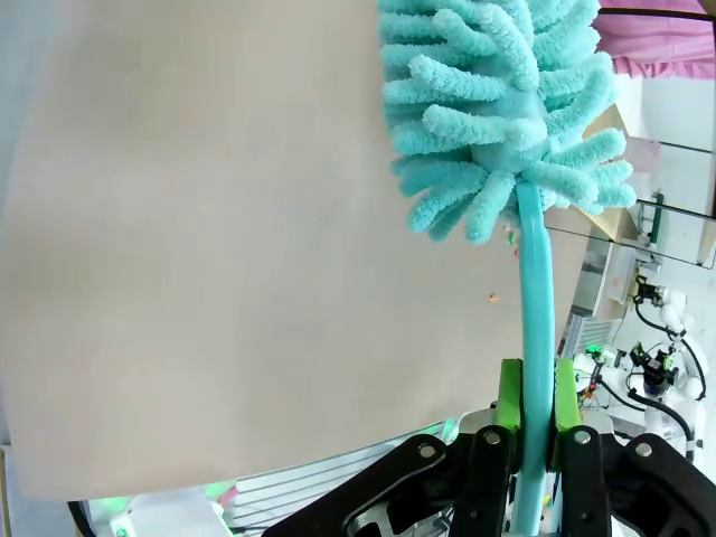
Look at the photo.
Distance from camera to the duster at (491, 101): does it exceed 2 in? yes
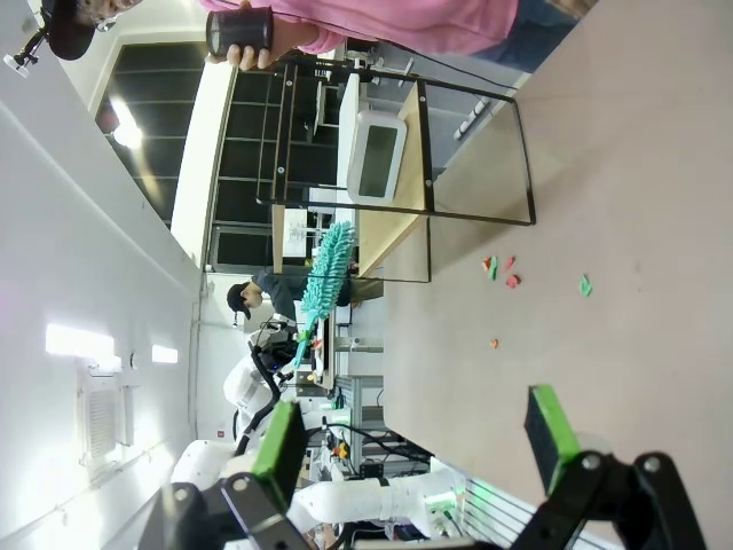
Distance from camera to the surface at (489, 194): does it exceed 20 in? yes
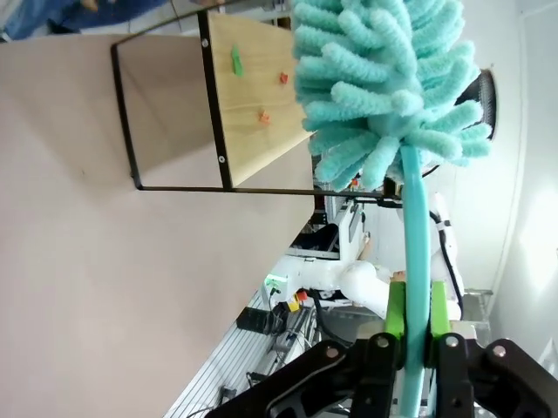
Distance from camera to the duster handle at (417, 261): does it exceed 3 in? yes
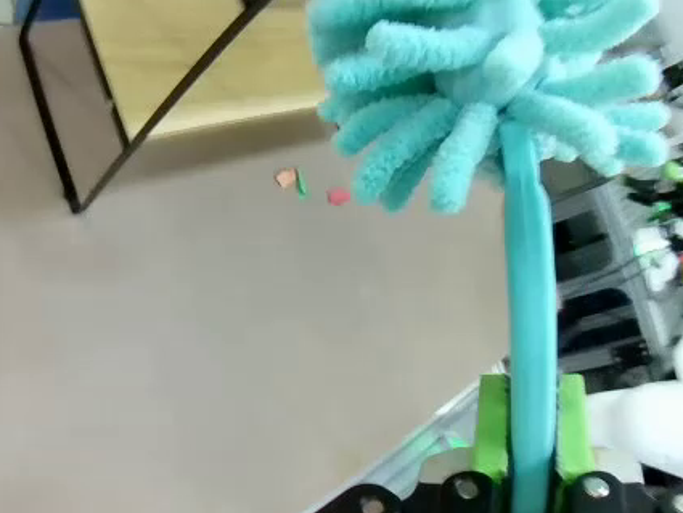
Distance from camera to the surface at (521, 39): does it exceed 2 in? yes
